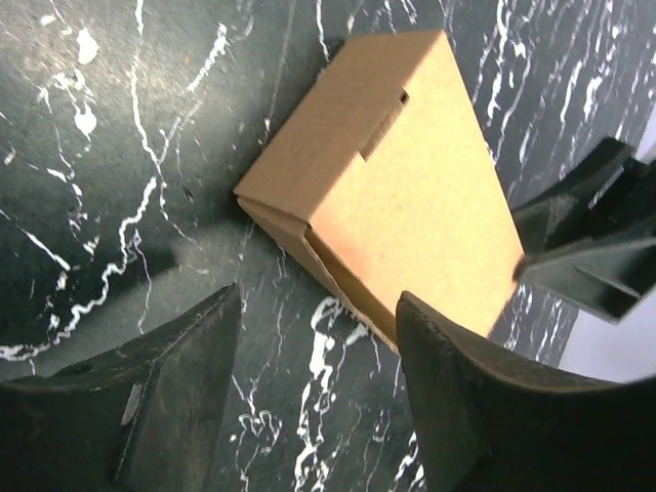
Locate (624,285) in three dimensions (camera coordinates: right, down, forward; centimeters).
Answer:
(19.3, 2.3, 25.2)

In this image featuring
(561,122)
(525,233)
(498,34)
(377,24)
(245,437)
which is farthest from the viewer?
(561,122)

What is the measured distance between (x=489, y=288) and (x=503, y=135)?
132 mm

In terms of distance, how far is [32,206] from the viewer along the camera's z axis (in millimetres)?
125

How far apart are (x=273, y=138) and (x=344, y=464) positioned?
0.788 feet

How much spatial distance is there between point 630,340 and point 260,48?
68.0 centimetres

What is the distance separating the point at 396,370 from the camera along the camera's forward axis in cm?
29.9

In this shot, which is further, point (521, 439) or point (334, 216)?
point (334, 216)

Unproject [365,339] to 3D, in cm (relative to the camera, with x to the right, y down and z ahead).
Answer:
(2.9, 5.9, 26.2)

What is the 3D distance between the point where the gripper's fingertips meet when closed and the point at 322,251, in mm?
18

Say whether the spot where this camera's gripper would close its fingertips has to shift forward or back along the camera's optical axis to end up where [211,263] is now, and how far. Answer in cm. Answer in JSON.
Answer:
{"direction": "forward", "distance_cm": 2.4}

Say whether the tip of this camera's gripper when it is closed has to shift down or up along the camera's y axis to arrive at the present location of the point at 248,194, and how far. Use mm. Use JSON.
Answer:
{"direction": "up", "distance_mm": 40}

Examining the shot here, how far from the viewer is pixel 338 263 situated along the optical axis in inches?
5.89

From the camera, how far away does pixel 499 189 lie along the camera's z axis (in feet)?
0.685

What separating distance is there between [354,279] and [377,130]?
0.185ft

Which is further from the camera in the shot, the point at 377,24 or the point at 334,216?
the point at 377,24

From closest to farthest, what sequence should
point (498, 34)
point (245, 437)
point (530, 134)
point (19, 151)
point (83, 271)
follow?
point (19, 151), point (83, 271), point (245, 437), point (498, 34), point (530, 134)

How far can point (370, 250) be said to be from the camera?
156mm

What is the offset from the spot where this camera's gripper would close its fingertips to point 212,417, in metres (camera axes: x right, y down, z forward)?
(-0.029, 0.030, -0.035)

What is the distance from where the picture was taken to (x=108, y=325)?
0.151 meters

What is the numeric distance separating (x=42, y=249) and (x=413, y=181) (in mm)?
135

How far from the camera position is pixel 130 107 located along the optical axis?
13.5cm

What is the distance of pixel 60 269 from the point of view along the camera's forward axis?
0.445 ft

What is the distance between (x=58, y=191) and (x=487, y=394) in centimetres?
13.6

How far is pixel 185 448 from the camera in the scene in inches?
3.62

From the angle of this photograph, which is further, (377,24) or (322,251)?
(377,24)

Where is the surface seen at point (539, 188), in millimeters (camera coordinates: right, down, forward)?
(204, -56, 371)
